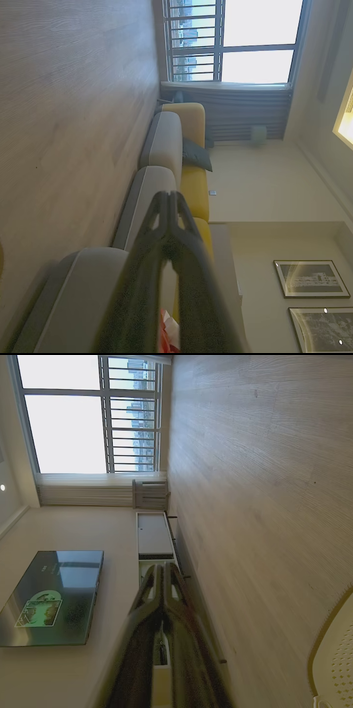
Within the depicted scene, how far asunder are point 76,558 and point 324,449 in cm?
239.0

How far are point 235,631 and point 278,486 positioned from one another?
0.821 meters

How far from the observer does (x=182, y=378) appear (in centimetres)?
258.4

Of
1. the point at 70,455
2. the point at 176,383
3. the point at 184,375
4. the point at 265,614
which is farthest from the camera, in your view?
the point at 70,455

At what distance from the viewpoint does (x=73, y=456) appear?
4.155 metres

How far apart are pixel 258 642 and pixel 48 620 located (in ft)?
5.105

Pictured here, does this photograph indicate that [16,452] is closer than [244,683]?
No

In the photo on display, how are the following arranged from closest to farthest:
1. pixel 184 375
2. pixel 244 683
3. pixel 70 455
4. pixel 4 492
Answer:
pixel 244 683 < pixel 184 375 < pixel 4 492 < pixel 70 455

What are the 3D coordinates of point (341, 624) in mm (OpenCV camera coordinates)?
(290, 165, 442)

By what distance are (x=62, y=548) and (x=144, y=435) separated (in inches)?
89.49

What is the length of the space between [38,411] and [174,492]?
2.735 metres

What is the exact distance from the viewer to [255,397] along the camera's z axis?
1.038 metres

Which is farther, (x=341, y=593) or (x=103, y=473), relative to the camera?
(x=103, y=473)

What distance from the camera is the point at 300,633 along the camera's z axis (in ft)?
2.588

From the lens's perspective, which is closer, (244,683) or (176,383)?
(244,683)

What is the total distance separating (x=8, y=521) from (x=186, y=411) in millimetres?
3086

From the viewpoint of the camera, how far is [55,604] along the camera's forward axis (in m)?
1.960

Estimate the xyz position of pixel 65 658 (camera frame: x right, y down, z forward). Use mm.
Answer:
(-792, 907, 1677)

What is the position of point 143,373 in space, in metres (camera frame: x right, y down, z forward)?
(-0.503, -2.411, 3.642)

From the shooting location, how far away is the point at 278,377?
86.0 centimetres

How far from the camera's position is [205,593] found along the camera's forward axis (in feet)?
6.180

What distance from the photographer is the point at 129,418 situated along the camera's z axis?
389.7 cm

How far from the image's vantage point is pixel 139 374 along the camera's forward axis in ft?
11.980
